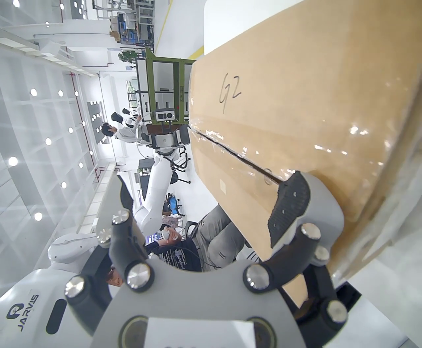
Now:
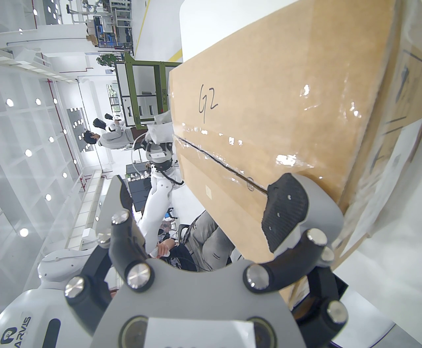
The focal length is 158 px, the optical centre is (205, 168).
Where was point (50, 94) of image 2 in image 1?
[72, 87]
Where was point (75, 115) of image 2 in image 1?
[94, 108]
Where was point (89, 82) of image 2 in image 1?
[109, 77]
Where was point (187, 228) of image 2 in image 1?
[194, 226]
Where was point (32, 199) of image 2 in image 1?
[48, 185]
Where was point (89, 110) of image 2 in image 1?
[108, 105]
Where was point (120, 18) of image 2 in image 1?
[143, 15]
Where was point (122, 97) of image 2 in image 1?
[141, 93]
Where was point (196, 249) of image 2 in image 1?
[203, 245]
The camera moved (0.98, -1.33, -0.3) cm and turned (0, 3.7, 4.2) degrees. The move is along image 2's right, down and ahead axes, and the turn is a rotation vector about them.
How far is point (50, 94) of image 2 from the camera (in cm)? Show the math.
Match in image 1: (72, 87)
Lens distortion: too large to triangulate
Estimated depth ≈ 527.2 cm
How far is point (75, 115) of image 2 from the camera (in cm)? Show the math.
Match in image 1: (94, 108)
Lens distortion: too large to triangulate
Estimated depth ≈ 552.3 cm
